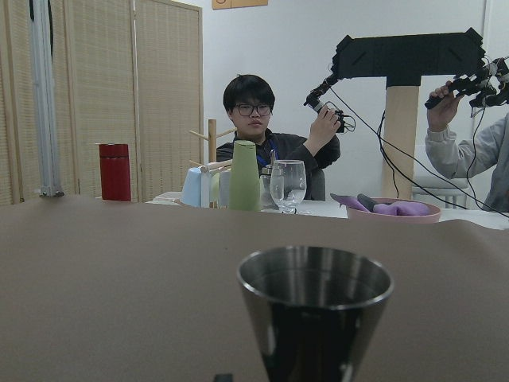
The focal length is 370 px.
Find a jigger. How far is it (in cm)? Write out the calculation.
Position in the image: (312, 336)
Edge pixels: (249, 314), (381, 314)
Apparent size = 381 - 249 = 132 px
Actual size ≈ 3.7 cm
Distance = focal length * actual size / apparent size = 370 * 3.7 / 132 = 10.4 cm
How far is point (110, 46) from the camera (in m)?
1.753
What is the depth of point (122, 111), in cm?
185.4
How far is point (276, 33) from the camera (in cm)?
244.2
